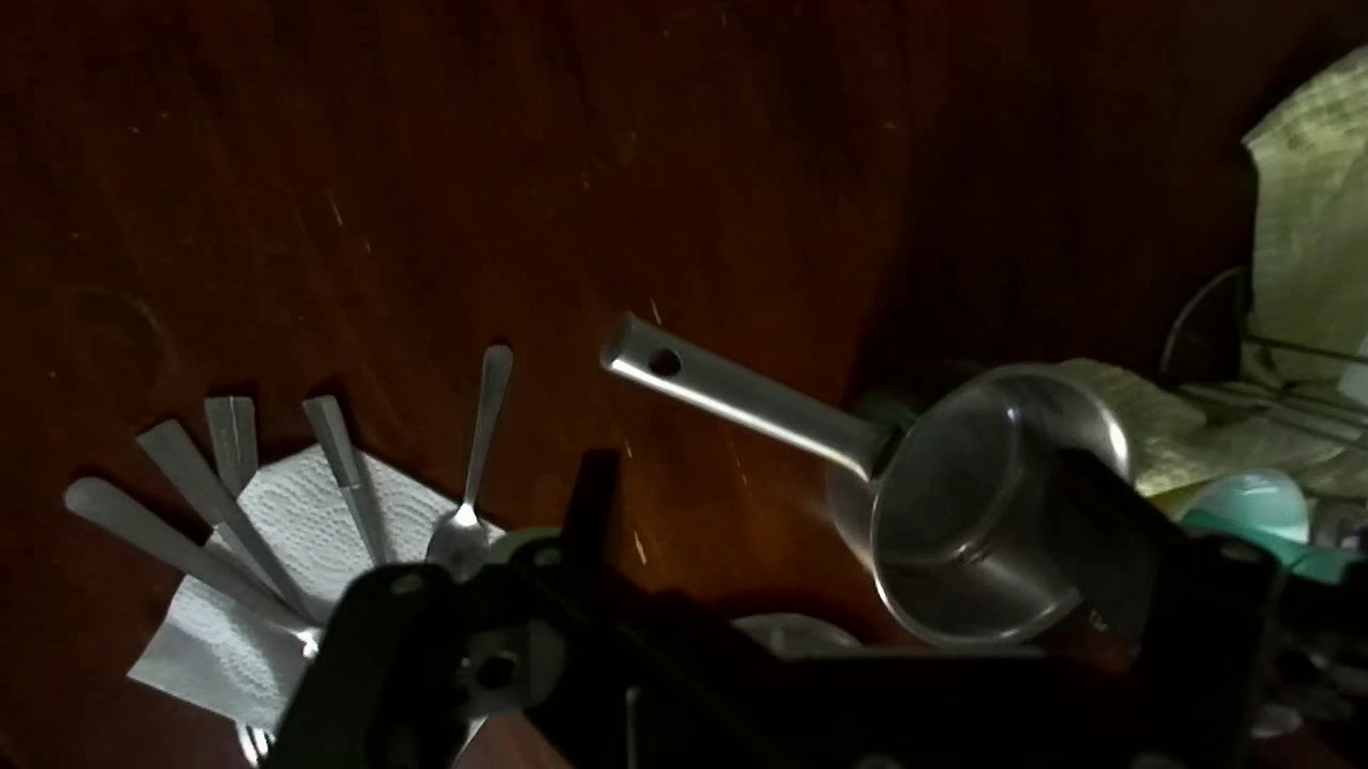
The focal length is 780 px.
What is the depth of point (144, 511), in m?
0.36
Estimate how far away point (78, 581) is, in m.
0.36
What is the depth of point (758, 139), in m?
0.40
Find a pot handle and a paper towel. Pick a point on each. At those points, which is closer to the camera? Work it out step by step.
Pot handle: at (648, 356), depth ≈ 29.1 cm
Paper towel: at (220, 660), depth ≈ 37.3 cm
Comparison: 29.1 < 37.3
Answer: pot handle
